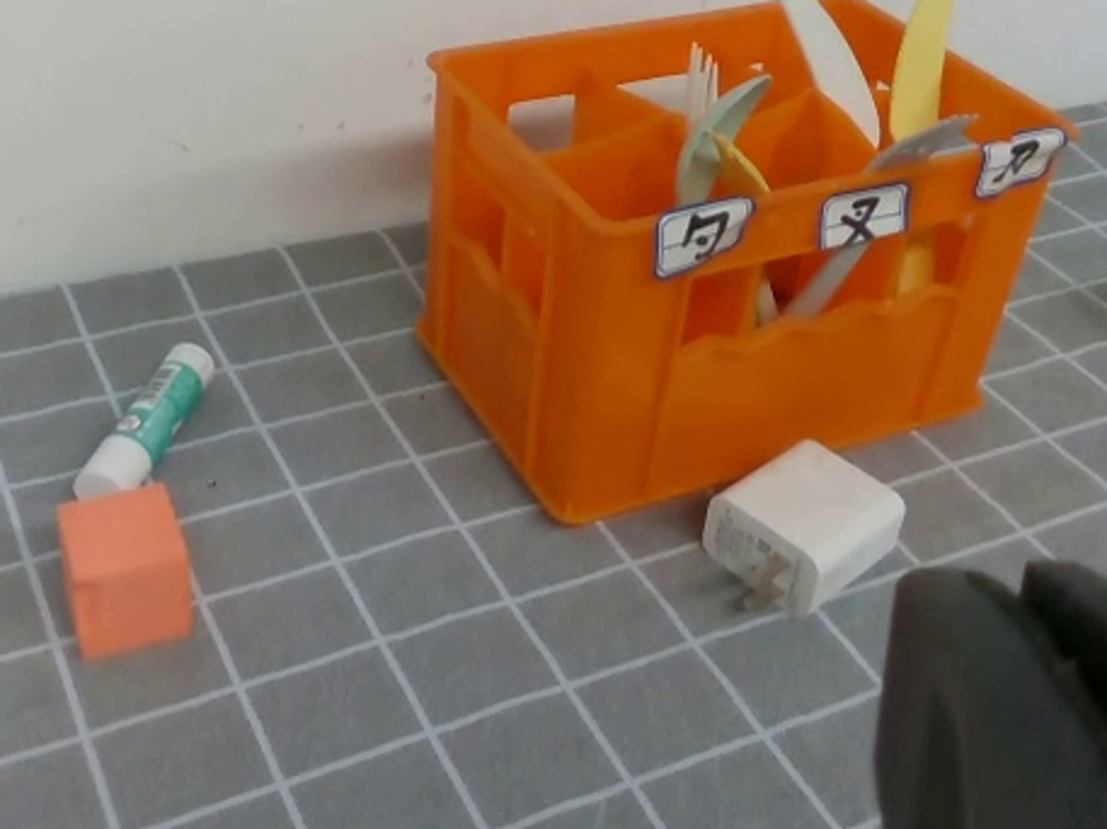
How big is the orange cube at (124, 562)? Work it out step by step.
Physical size ≈ 5.0 cm
Edges: (109, 495), (143, 644)
Size in the image = √((143 − 109)² + (644 − 495)²) = 153 px
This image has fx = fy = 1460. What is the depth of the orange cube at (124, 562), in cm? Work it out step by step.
Distance from the camera = focal length × physical size / size in the image = 1460 × 5.0 / 153 = 47.7 cm
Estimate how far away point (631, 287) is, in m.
0.479
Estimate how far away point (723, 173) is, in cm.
50.5
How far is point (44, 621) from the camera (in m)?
0.489
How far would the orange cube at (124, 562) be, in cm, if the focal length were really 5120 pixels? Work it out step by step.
Distance from the camera = focal length × physical size / size in the image = 5120 × 5.0 / 153 = 167.3 cm
